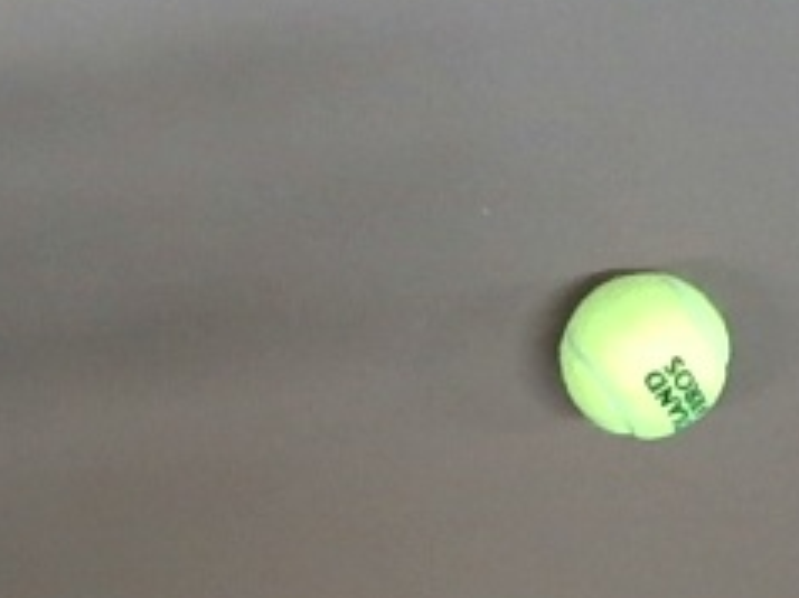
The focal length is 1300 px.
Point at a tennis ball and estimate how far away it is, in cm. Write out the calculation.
Pixel: (646, 354)
Edge pixels: (558, 356), (730, 356)
Span in pixels = 730 - 558 = 172 px
True span ≈ 6.8 cm
Distance from the camera = focal length * true span / span in pixels = 1300 * 6.8 / 172 = 51.4 cm
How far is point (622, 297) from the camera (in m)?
0.530
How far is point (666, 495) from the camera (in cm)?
59.7
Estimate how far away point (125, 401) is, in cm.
58.8
